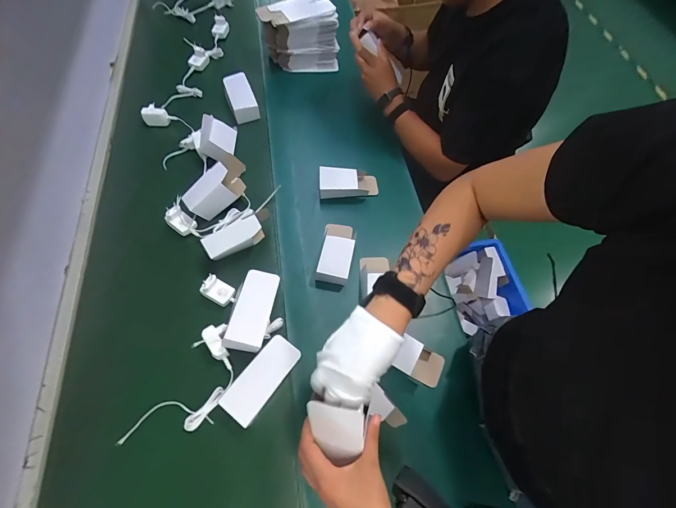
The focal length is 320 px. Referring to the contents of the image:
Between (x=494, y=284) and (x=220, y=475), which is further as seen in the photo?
(x=494, y=284)

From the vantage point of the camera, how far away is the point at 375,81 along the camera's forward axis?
0.775 m

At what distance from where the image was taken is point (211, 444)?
2.195 feet

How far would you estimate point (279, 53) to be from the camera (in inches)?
37.22

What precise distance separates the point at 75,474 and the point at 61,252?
1.388 feet

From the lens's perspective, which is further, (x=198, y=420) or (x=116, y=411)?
(x=116, y=411)

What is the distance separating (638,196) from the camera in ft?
0.891

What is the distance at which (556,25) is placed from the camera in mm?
615

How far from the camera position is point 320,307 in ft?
2.122

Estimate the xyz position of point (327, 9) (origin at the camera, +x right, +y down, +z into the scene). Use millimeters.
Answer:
(-31, -692, 892)

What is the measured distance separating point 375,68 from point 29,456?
1001 mm

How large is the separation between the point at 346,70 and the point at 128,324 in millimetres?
954

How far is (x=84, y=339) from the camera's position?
0.668m

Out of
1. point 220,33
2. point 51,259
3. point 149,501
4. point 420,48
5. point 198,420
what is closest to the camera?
point 198,420

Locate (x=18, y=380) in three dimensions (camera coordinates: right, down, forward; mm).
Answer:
(-537, 212, 530)

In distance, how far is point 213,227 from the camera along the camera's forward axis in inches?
27.27

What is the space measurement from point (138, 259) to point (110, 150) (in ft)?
1.050

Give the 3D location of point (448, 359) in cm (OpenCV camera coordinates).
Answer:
(21.6, 20.7, 61.7)

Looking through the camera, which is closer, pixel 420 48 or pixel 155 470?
pixel 155 470

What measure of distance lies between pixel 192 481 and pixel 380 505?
47.9cm

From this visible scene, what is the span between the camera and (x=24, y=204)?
64.2 centimetres

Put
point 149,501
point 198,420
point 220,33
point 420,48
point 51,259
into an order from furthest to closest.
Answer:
point 220,33 > point 420,48 > point 51,259 > point 149,501 > point 198,420

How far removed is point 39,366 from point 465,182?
2.518 ft
